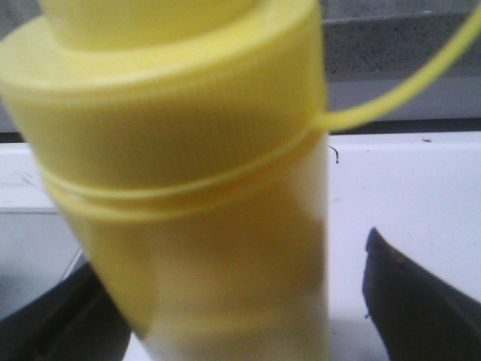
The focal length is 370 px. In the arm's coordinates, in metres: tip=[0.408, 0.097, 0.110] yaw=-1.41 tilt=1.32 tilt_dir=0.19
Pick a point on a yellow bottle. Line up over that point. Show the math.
Yellow bottle: at (174, 119)
Spot straight below the gripper: (247, 273)
Gap right in the image ≈ -0.010 m
Gap up in the image ≈ 0.004 m
Image right, in the arm's axes = (cos(yaw), sin(yaw)) = (cos(-1.41), sin(-1.41)) = (0.160, -0.987)
Image up, in the arm's axes = (-sin(yaw), cos(yaw)) = (0.987, 0.160)
Move = gap right × image right + gap up × image up = -0.010 × (0.160, -0.987) + 0.004 × (0.987, 0.160) = (0.002, 0.011) m
Goal = tip + move = (0.408, 0.097) + (0.002, 0.011) = (0.410, 0.108) m
Distance to move = √(0.002² + 0.011²) = 0.011 m
Lined up to begin with (within 0.02 m)? 0.011 < 0.02, so yes
